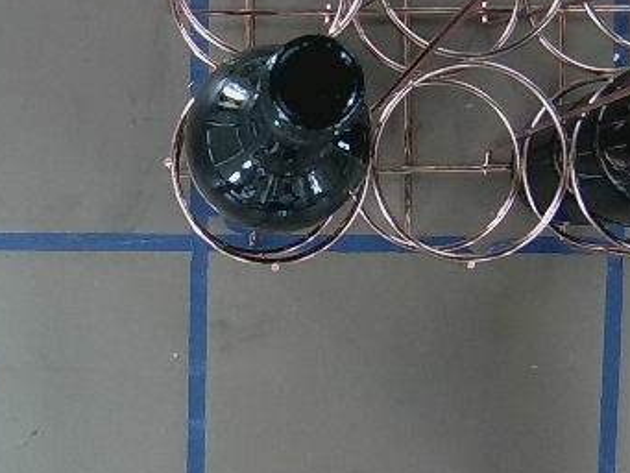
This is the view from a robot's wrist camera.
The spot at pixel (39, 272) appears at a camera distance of 46.8 centimeters.
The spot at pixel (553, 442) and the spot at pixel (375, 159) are 19.6 centimeters apart.
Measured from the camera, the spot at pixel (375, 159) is 47.1 centimeters away.
